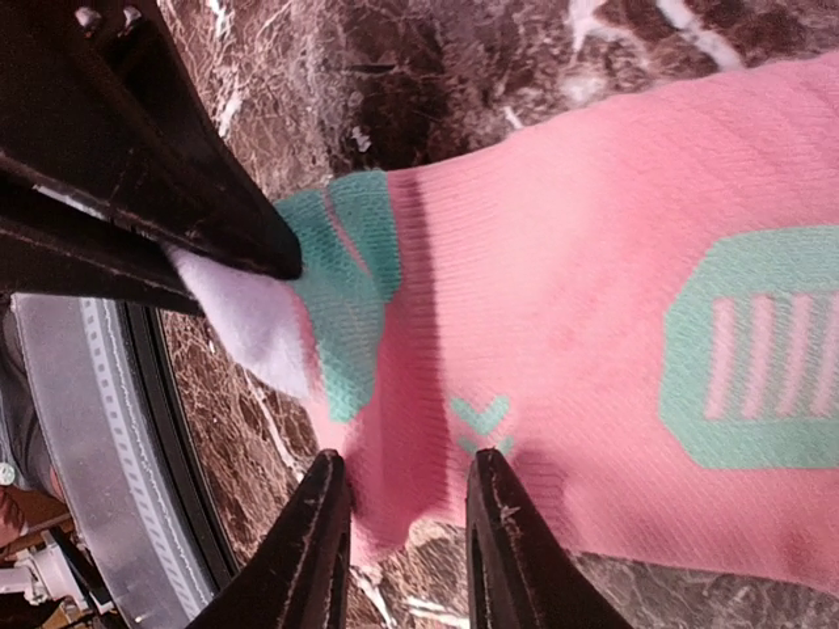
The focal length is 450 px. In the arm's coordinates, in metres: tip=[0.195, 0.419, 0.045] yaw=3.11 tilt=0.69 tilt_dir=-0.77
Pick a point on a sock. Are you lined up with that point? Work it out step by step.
Sock: pixel (595, 298)
Where the gripper would land if it went straight down: (460, 436)
Gap right in the image ≈ 0.028 m
Gap up in the image ≈ 0.034 m
Image right, in the arm's axes = (cos(yaw), sin(yaw)) = (cos(3.11), sin(3.11)) = (-1.000, 0.032)
Image up, in the arm's axes = (-sin(yaw), cos(yaw)) = (-0.032, -1.000)
Move = gap right × image right + gap up × image up = 0.028 × (-1.000, 0.032) + 0.034 × (-0.032, -1.000) = (-0.029, -0.033) m
Goal = tip + move = (0.195, 0.419) + (-0.029, -0.033) = (0.166, 0.386) m
Distance to move = √((-0.029)² + (-0.033)²) = 0.044 m
Lined up (within 0.02 m)? 0.044 ≥ 0.02, so no
